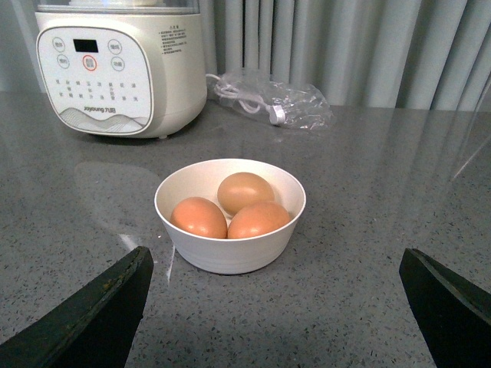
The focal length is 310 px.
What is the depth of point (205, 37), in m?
0.591
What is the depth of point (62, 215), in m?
0.294
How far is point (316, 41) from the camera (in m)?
0.600
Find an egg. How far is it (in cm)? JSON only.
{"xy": [195, 215], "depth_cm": 22.8}
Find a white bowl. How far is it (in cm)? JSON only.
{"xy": [219, 256], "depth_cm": 20.8}
